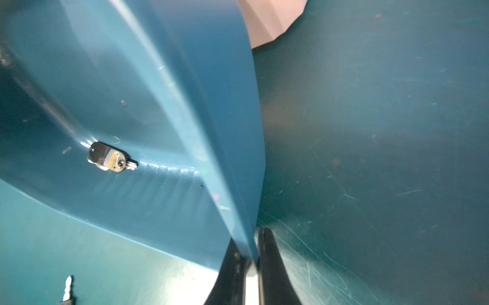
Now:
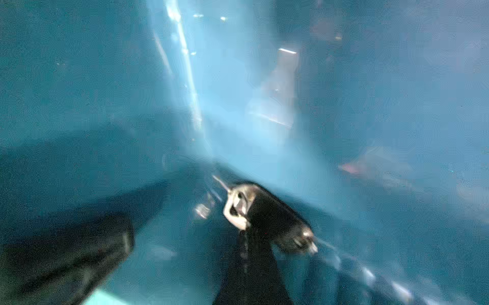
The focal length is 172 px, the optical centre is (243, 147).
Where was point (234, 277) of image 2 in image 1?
on the gripper
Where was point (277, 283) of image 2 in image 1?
on the gripper
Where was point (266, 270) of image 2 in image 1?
on the gripper
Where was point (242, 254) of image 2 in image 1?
on the gripper
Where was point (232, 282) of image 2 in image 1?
on the gripper
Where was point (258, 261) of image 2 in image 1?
on the gripper
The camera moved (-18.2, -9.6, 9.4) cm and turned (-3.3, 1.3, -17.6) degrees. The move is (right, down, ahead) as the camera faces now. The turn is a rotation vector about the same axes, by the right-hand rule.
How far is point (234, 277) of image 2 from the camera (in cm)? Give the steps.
In image 1: it moves with the camera, so can't triangulate
Estimated depth ≈ 6.4 cm
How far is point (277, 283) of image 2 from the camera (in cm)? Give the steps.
In image 1: it moves with the camera, so can't triangulate
Estimated depth ≈ 6.2 cm
